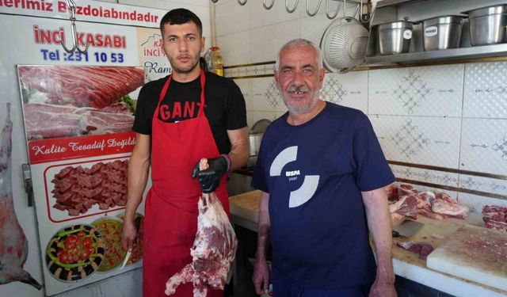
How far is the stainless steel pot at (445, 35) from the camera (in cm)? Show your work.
Edge pixels: (422, 33), (461, 33)
True size: about 20.6 cm
Size in pixels = 461 - 422 = 39 px
Focal length: about 370 px
Distance = focal length * true size / size in pixels = 370 * 20.6 / 39 = 195.4 cm
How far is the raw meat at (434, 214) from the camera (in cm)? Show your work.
Edge pixels: (419, 209), (444, 218)
True size: about 16.2 cm
Size in pixels = sqrt((444 - 419)^2 + (218 - 209)^2) = 27 px
Distance = focal length * true size / size in pixels = 370 * 16.2 / 27 = 222.0 cm
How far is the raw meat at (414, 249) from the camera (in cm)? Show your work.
Edge pixels: (397, 242), (426, 258)
True size: about 15.8 cm
Size in pixels = sqrt((426 - 397)^2 + (258 - 242)^2) = 33 px
Distance = focal length * true size / size in pixels = 370 * 15.8 / 33 = 177.2 cm
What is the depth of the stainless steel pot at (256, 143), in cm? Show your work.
Edge pixels: (255, 133), (256, 155)
True size: about 19.9 cm
Size in pixels = sqrt((256 - 255)^2 + (155 - 133)^2) = 22 px
Distance = focal length * true size / size in pixels = 370 * 19.9 / 22 = 334.7 cm
